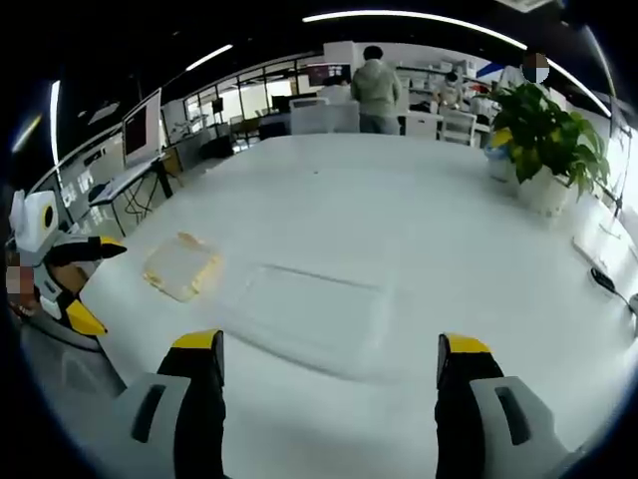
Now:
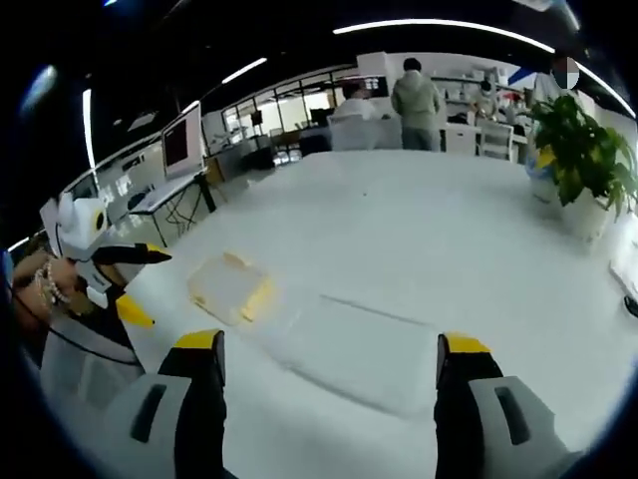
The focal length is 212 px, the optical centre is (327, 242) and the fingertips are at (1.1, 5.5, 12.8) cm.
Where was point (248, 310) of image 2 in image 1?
[197, 283]
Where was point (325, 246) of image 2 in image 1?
[277, 223]
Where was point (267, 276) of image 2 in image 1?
[217, 252]
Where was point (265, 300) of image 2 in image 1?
[215, 274]
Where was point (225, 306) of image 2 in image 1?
[179, 285]
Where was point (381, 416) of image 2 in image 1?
[335, 381]
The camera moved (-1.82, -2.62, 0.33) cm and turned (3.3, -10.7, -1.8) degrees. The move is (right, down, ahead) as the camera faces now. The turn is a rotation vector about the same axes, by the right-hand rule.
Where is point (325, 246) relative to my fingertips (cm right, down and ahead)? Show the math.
Match in image 1: (277, 223)
Lens distortion: too large to triangulate
Depth ~ 38.4 cm
Right of the camera = (x - centre x) * depth / focal length = (325 - 327) * 38.4 / 212 = -0.4 cm
Down from the camera = (y - centre y) * depth / focal length = (246 - 242) * 38.4 / 212 = 0.7 cm
From the fingertips = (right, down, depth) - fingertips = (-0.4, 0.7, 38.4) - (1.1, 5.5, 12.8) = (-1.5, -4.8, 25.6) cm
Between the fingers? no
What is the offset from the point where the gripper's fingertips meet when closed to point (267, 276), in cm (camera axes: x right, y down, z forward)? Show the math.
Match in image 1: (217, 252)
Lens distortion: too large to triangulate
Depth ~ 34.0 cm
Right of the camera ~ -9.9 cm
Down from the camera ~ 5.7 cm
From the fingertips = (right, down, depth) - fingertips = (-9.9, 5.7, 34.0) - (1.1, 5.5, 12.8) = (-11.0, 0.2, 21.2) cm
Between the fingers? no
